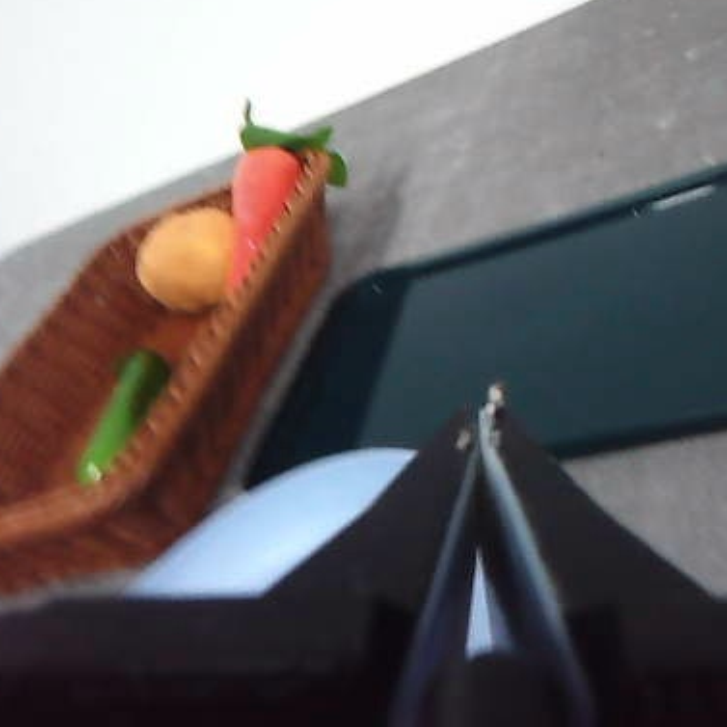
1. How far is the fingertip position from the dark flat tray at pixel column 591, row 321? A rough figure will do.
25 centimeters
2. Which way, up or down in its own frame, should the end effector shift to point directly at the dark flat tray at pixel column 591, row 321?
down
